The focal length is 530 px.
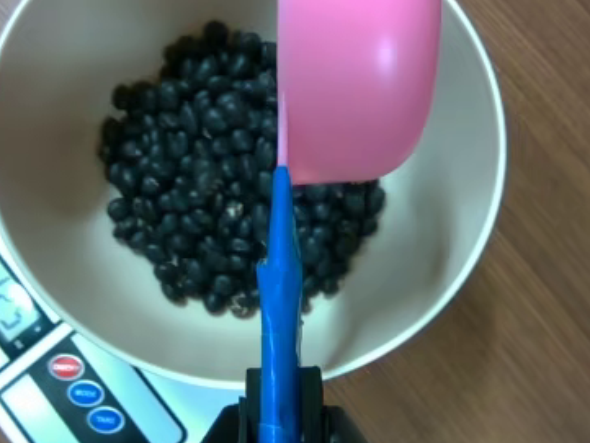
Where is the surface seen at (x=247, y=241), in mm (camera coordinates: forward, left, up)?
(210, 19, -8)

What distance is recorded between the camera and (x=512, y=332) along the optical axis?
268mm

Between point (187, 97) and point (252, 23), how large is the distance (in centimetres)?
4.6

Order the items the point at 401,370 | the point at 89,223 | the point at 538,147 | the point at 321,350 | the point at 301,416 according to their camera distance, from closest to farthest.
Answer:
the point at 301,416
the point at 321,350
the point at 89,223
the point at 401,370
the point at 538,147

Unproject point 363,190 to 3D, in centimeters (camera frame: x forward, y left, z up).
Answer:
(22.5, -2.9, 1.3)

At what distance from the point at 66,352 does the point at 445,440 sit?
0.181 meters

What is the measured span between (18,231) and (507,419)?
23.3 centimetres

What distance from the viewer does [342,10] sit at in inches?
4.38

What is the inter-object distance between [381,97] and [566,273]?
0.209 metres

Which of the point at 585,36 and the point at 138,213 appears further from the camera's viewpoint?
the point at 585,36

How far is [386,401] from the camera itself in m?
0.254

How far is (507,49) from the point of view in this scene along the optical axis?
0.304 m

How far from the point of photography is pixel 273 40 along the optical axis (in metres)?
0.236

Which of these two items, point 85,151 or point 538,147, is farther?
point 538,147

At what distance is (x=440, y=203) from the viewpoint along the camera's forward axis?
0.203 metres

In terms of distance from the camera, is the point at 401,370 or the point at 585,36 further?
the point at 585,36

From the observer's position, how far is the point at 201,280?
0.209 metres

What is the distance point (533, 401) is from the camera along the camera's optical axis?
0.858 ft

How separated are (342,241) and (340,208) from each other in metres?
0.014

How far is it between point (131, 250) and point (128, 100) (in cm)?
6.3

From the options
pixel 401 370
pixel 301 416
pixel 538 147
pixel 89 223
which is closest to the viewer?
pixel 301 416

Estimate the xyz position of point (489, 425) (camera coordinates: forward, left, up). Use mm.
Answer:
(257, -95, -100)

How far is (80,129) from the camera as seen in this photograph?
209 millimetres
